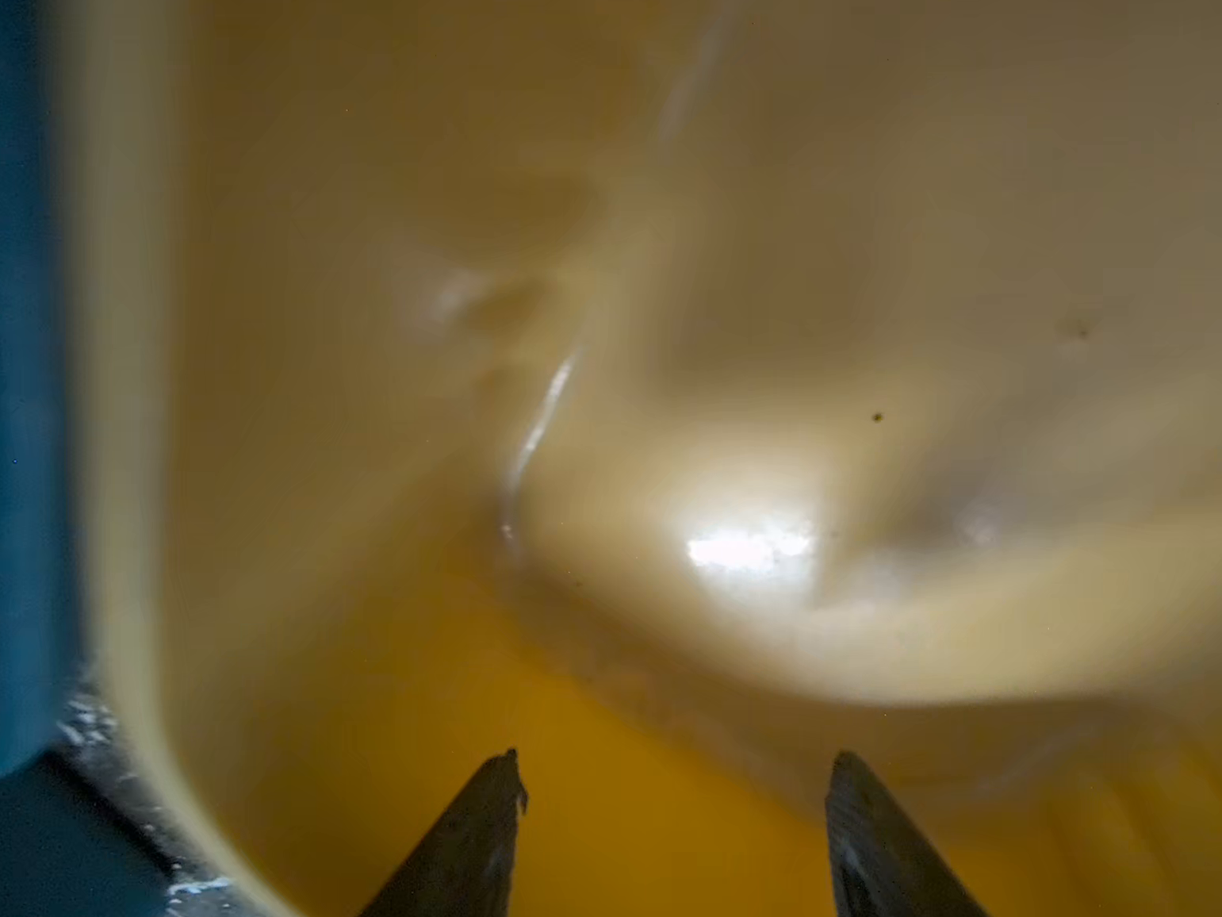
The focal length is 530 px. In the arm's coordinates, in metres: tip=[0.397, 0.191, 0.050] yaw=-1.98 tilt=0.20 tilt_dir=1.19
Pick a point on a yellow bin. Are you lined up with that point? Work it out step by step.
Yellow bin: pixel (710, 387)
Where the gripper would land: (696, 639)
Error right in the image: about 0.001 m
Error up in the image: about 0.057 m
Image right, in the arm's axes = (cos(yaw), sin(yaw)) = (cos(-1.98), sin(-1.98)) = (-0.398, -0.917)
Image up, in the arm's axes = (-sin(yaw), cos(yaw)) = (0.917, -0.398)
Move = error right * image right + error up * image up = 0.001 * (-0.398, -0.917) + 0.057 * (0.917, -0.398) = (0.052, -0.024) m
Goal = tip + move = (0.397, 0.191) + (0.052, -0.024) = (0.449, 0.167) m
Distance to move = sqrt(0.052^2 + (-0.024)^2) = 0.057 m
Lined up (within 0.02 m)? 0.057 >= 0.02, so no
